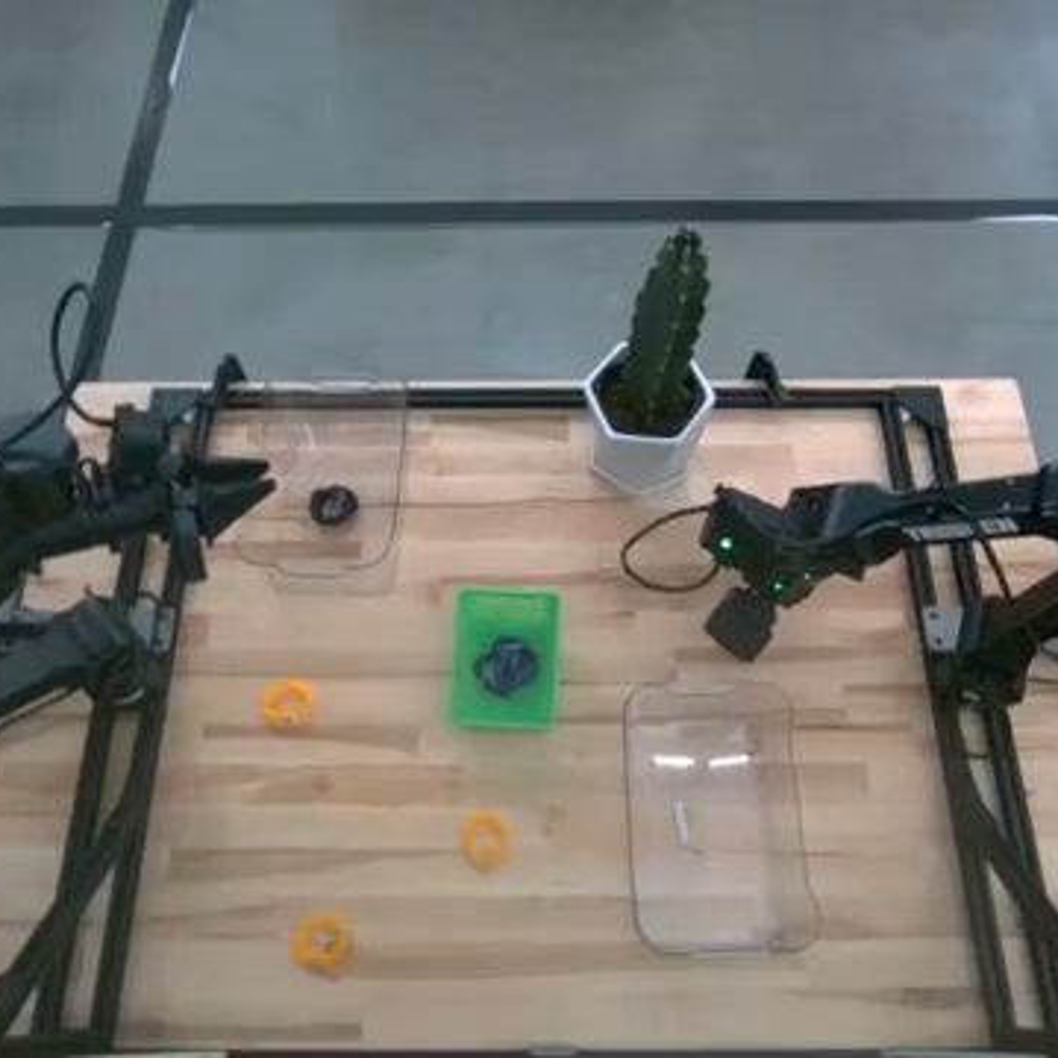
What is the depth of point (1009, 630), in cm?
86.7
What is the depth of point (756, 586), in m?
0.995
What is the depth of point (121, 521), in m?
0.780
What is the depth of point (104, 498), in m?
0.771
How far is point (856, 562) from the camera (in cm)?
83.7
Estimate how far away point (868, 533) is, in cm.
80.0
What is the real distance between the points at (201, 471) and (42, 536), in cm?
15.5
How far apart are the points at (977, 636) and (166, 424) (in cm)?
75.9
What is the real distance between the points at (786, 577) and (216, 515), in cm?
53.9
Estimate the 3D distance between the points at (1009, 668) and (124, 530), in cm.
81.9
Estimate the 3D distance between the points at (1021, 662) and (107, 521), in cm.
83.5
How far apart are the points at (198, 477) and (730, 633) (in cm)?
54.6
